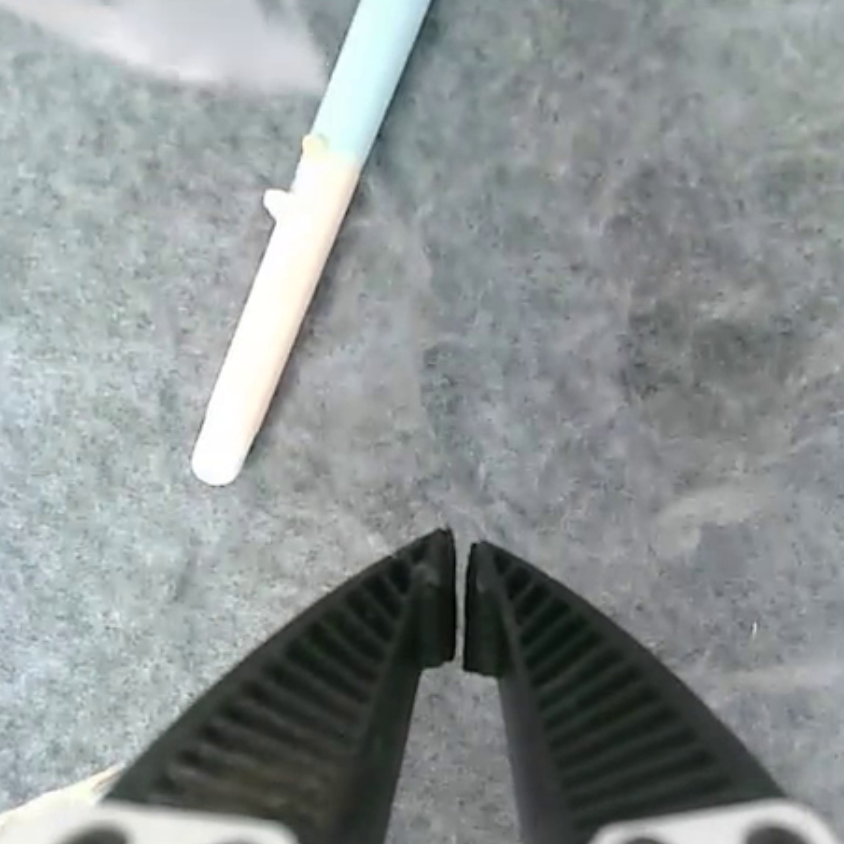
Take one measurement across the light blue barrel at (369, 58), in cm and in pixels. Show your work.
True size ≈ 1.2 cm
Opposite edges: (342, 48), (401, 71)
Size in the image = √((401 − 342)² + (71 − 48)²) = 63 px
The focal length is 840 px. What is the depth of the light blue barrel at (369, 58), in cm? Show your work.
Distance = focal length × true size / size in the image = 840 × 1.2 / 63 = 16.0 cm
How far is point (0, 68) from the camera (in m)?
0.180
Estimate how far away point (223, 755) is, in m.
0.086
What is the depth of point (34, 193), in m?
0.186
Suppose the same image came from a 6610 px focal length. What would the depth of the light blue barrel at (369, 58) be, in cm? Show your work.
Distance = focal length × true size / size in the image = 6610 × 1.2 / 63 = 125.9 cm
